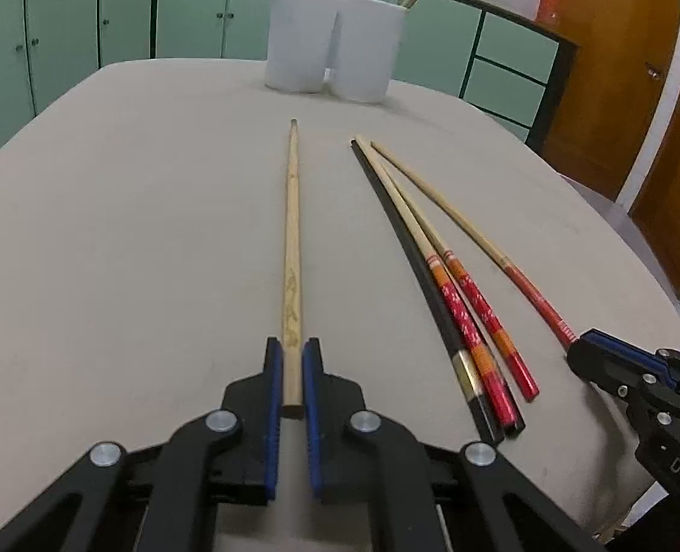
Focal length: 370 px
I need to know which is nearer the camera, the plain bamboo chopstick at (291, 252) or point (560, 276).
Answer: the plain bamboo chopstick at (291, 252)
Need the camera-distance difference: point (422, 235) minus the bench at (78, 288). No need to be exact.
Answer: about 7 centimetres
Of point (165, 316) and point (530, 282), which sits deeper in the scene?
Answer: point (530, 282)
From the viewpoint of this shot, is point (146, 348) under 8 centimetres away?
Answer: nope
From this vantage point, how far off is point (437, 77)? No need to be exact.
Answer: about 150 centimetres
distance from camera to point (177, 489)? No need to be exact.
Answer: about 5 centimetres
